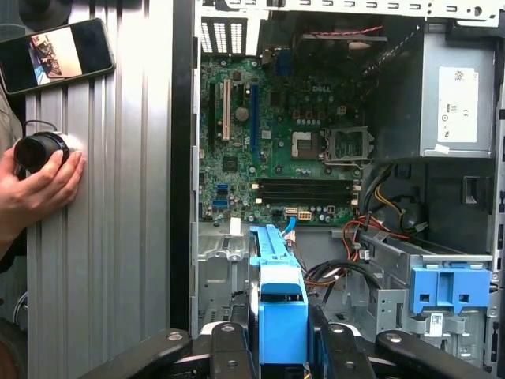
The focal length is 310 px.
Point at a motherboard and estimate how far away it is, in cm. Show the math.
Pixel: (286, 140)
Endpoints: (284, 221), (287, 67)
Span in the image = sqrt((287 - 284)**2 + (221 - 67)**2) = 154 px
Physical span ~ 22.4 cm
Depth = focal length * physical span / span in the image = 310 * 22.4 / 154 = 45.1 cm
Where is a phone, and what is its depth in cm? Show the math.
Pixel: (65, 54)
Endpoints: (48, 30), (61, 84)
Span in the image = sqrt((61 - 48)**2 + (84 - 30)**2) = 56 px
Physical span ~ 7.9 cm
Depth = focal length * physical span / span in the image = 310 * 7.9 / 56 = 43.7 cm
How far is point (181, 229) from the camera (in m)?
0.305
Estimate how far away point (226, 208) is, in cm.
46.0
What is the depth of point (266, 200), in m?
0.460
